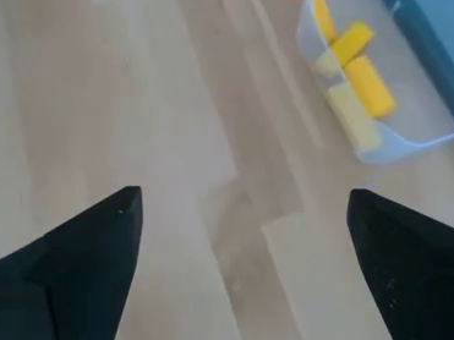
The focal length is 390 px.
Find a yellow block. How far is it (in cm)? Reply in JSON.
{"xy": [375, 96], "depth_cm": 39.4}
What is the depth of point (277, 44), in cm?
44.5
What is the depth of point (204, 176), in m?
0.379
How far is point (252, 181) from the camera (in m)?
0.382
